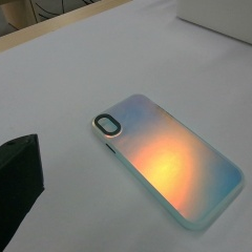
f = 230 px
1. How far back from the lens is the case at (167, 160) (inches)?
8.6 in
